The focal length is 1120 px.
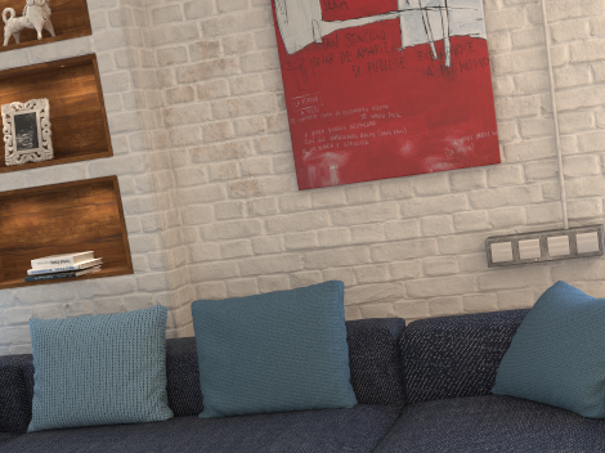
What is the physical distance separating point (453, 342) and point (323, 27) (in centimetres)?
124

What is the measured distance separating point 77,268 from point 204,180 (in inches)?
22.9

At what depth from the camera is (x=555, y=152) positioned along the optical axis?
3894 mm

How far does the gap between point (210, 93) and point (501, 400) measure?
64.8 inches

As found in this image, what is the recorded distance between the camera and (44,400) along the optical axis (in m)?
3.88

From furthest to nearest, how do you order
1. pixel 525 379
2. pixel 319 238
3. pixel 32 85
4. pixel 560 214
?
pixel 32 85 → pixel 319 238 → pixel 560 214 → pixel 525 379

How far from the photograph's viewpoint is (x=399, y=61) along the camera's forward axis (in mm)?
3992

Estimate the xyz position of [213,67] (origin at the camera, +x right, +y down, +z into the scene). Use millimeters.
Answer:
(-329, -580, 4237)

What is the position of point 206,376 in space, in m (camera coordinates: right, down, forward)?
(-0.32, 0.50, 3.72)

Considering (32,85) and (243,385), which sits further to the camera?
(32,85)

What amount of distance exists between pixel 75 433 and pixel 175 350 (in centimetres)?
45

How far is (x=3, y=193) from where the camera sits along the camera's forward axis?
436cm

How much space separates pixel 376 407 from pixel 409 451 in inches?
25.0

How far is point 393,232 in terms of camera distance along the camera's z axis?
410 centimetres

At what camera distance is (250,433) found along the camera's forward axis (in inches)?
134

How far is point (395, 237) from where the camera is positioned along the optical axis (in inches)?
161

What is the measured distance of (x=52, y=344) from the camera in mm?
3918

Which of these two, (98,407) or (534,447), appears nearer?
(534,447)

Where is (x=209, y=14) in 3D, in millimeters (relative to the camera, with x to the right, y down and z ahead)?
(-339, -766, 4219)

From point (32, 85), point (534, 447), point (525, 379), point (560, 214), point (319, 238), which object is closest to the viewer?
point (534, 447)

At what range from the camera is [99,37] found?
164 inches

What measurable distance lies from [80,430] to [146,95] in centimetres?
125
